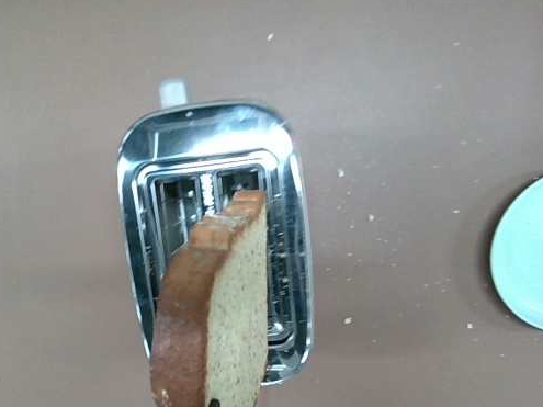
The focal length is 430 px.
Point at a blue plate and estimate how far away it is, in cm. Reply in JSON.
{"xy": [527, 258], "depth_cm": 50.0}
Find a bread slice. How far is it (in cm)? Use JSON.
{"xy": [210, 331], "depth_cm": 13.6}
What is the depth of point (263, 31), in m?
0.485
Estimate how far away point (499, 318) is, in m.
0.523
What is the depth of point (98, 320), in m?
0.568
